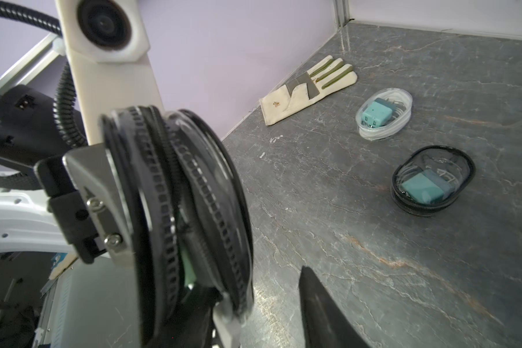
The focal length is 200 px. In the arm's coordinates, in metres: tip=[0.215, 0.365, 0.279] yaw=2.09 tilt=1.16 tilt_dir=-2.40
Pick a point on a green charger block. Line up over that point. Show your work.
Green charger block: at (420, 187)
Going straight down, the gripper lands at: (339, 311)
Offset right in the picture ~ 0.149 m
Offset up in the picture ~ 0.136 m
Picture right, in the arm's axes = (cos(yaw), sin(yaw)) = (cos(2.09), sin(2.09)) = (-0.496, 0.868)
Picture up, in the arm's axes = (-sin(yaw), cos(yaw)) = (-0.868, -0.496)
Move = offset right * picture right + offset up * picture up = 0.149 * (-0.496, 0.868) + 0.136 * (-0.868, -0.496) = (-0.192, 0.062) m
Target = tip + move = (0.215, 0.365) + (-0.192, 0.062) = (0.023, 0.427) m
Length of the move = sqrt((-0.192)**2 + 0.062**2) = 0.202 m
Already lined up (within 0.02 m)? 0.202 >= 0.02, so no
